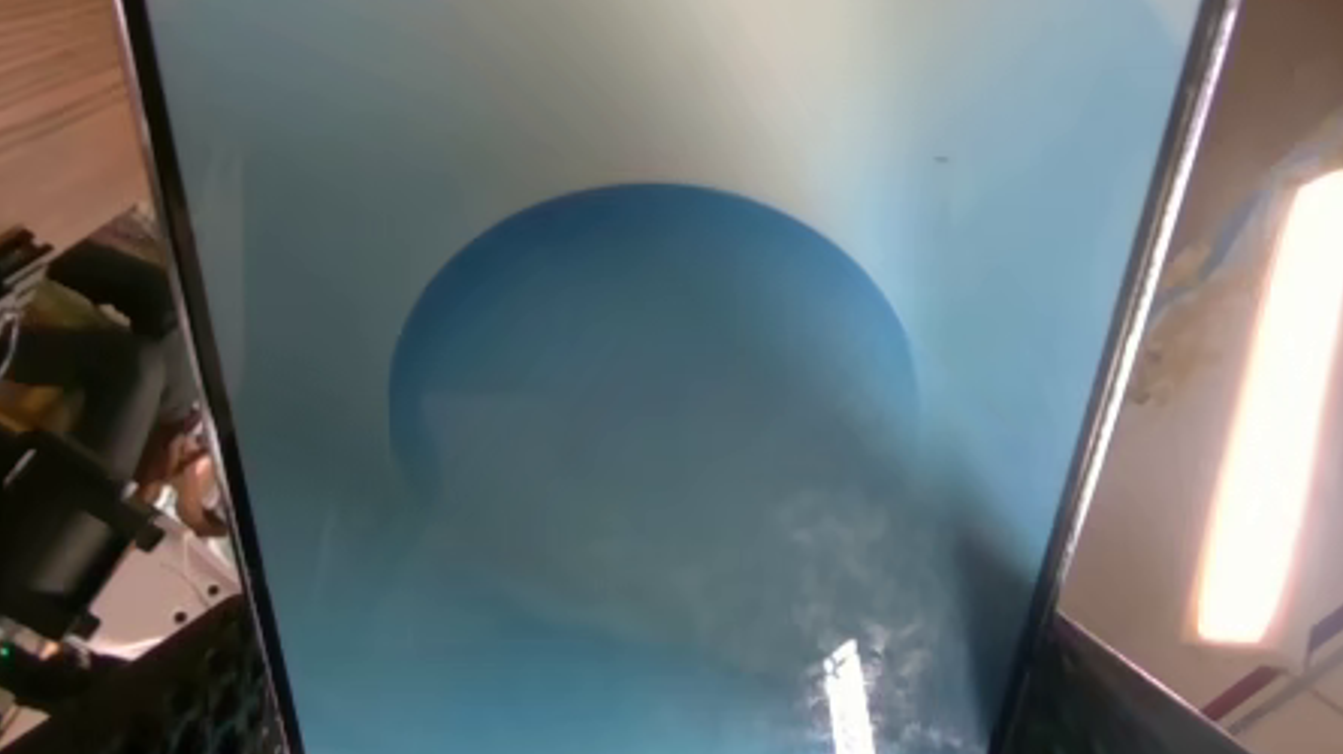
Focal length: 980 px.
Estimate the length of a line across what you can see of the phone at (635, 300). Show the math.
True span ≈ 7.3 cm
Edge pixels: (181, 297), (1144, 305)
Span in the image = sqrt((1144 - 181)^2 + (305 - 297)^2) = 963 px
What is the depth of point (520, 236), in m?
0.07
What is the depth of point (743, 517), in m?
0.08
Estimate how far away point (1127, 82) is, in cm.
6.6
